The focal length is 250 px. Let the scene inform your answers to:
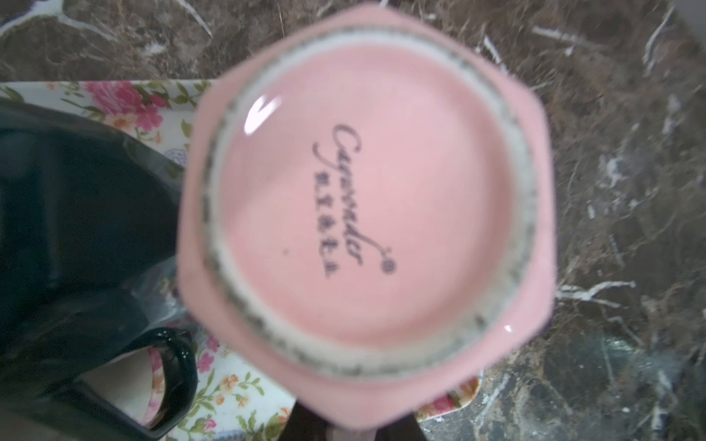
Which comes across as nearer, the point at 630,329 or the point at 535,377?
the point at 535,377

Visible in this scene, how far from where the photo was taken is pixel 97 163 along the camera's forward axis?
0.203 ft

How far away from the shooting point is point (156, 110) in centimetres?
16.2

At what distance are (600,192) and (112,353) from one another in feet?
1.097

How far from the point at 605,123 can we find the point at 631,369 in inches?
7.94

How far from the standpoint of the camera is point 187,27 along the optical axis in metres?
0.177

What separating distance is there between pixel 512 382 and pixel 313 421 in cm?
18.9

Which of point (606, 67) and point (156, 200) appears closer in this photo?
point (156, 200)

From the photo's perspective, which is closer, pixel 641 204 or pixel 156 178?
pixel 156 178

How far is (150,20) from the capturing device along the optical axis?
17.3cm

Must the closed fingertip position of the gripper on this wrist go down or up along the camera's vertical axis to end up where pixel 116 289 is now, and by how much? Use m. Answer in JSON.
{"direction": "up", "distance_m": 0.035}

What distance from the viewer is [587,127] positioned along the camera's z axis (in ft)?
0.747

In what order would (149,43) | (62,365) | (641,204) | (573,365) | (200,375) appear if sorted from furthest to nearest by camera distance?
(641,204), (573,365), (149,43), (200,375), (62,365)

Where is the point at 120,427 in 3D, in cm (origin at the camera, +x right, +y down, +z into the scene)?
(-7.8, 6.6, 8.4)

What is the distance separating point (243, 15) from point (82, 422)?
0.755 feet

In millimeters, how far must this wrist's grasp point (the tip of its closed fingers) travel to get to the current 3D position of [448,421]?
130

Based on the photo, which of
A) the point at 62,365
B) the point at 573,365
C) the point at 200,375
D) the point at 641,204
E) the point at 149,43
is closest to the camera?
the point at 62,365

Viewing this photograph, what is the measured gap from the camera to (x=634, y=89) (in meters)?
0.244

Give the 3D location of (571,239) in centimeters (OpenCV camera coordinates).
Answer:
(18.7, 1.5, 20.8)

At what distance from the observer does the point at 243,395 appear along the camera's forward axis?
0.489 ft

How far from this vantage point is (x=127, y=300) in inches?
2.59

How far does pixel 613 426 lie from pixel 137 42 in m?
0.442

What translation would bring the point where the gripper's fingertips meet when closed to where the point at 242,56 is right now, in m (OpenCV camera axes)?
(-0.078, -0.164, 0.087)

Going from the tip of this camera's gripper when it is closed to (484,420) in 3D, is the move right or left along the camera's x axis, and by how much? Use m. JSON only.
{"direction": "right", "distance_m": 0.096}

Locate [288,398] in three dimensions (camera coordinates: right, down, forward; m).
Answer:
(-0.038, 0.103, 0.152)

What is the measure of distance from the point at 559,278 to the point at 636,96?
0.199m

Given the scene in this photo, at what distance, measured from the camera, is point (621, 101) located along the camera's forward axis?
0.784 feet
